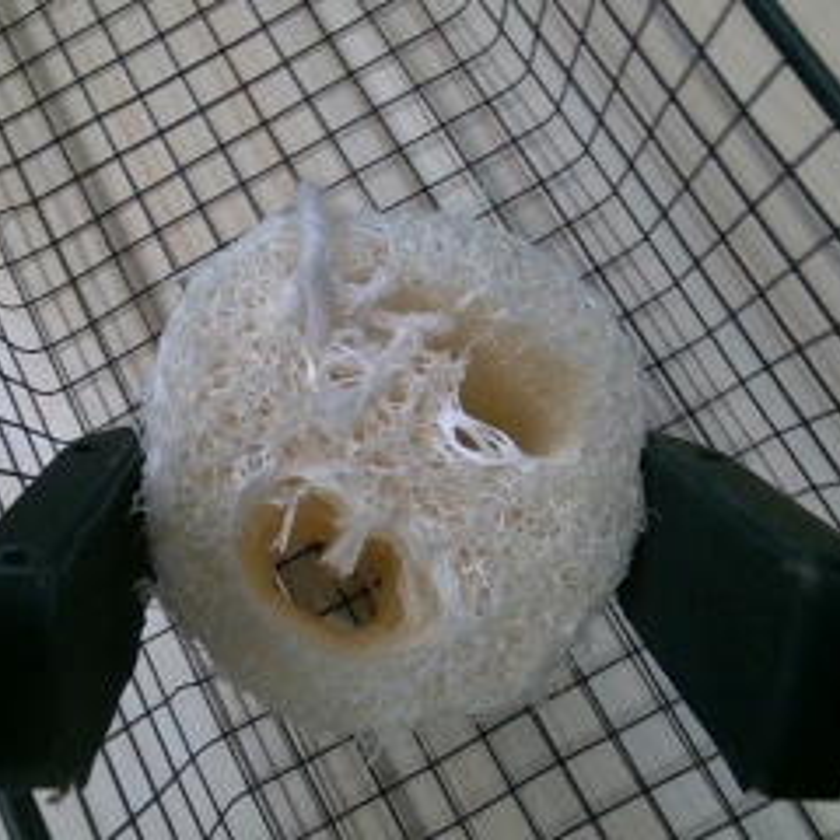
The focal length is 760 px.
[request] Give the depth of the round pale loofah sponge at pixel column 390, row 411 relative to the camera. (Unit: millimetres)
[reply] ~72 millimetres.
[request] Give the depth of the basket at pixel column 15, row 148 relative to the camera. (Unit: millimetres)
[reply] ~208 millimetres.
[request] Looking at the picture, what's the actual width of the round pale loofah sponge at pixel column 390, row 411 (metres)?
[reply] ~0.049 metres.
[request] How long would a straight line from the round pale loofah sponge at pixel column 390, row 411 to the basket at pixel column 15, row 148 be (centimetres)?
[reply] ~17.8 centimetres.
